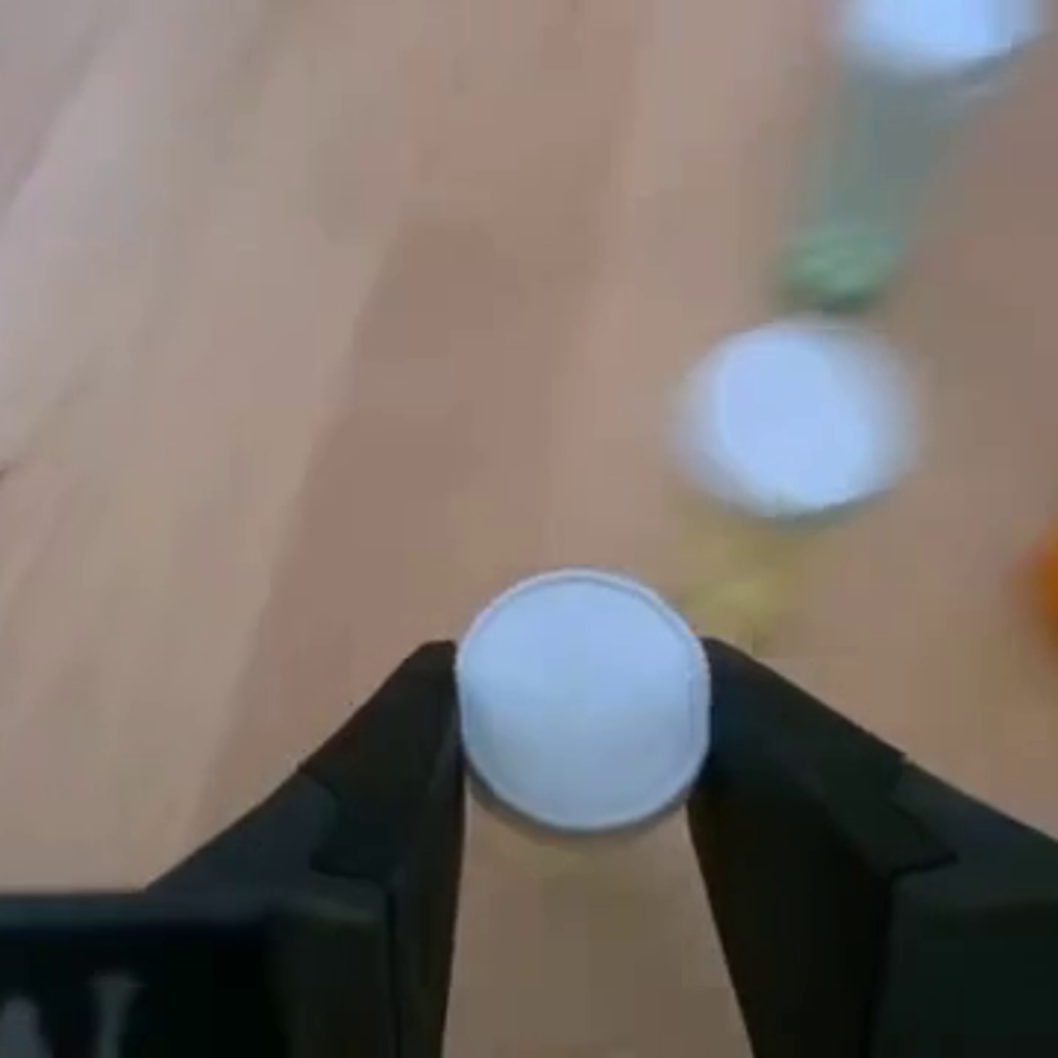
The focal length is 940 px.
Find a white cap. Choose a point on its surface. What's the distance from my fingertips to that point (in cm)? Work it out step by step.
Where the fingertips would meet: at (585, 690), depth ≈ 10.9 cm
White cap: at (580, 700), depth ≈ 8.7 cm
Forward = object depth − fingertip depth = 8.7 − 10.9 = -2.2 cm
Right of the fingertips ≈ -0.3 cm
Down from the fingertips ≈ -0.3 cm
Distance = √(forward² + right² + down²) = √((-2.2)² + (-0.3)² + (-0.3)²) = 2.2 cm
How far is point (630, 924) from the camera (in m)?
0.146
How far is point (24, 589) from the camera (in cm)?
17.4
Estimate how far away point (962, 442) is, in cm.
17.7
